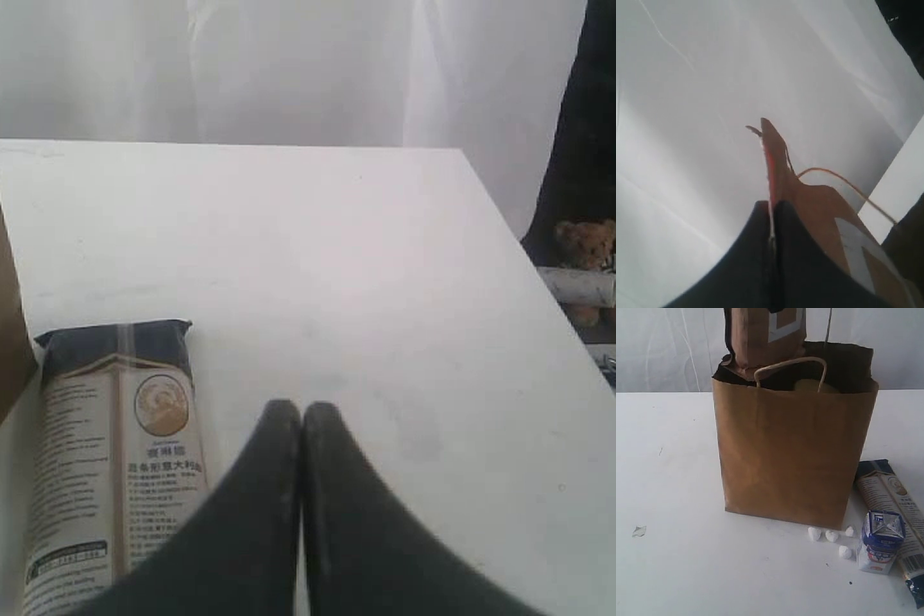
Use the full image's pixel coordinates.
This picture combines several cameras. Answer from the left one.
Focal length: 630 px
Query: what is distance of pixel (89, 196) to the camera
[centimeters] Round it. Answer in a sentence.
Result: It's 58 cm away.
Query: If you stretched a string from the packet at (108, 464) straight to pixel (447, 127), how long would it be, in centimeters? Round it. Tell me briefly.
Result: Estimated: 57 cm.
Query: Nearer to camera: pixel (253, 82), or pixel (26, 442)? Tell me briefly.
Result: Should be pixel (26, 442).
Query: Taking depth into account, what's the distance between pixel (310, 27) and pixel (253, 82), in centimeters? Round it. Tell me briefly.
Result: Looks like 9 cm.
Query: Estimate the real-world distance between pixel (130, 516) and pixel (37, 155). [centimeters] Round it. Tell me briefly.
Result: About 46 cm.
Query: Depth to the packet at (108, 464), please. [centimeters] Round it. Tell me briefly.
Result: Around 33 cm.
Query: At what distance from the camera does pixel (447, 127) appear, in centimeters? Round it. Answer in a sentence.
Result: The camera is 74 cm from pixel (447, 127).
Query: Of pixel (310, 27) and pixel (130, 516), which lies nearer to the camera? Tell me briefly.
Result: pixel (130, 516)
